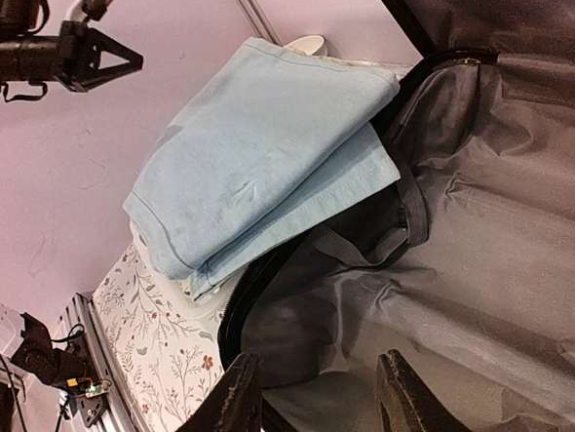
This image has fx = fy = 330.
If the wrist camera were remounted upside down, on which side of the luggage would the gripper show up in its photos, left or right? Right.
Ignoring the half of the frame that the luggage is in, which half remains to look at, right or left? Left.
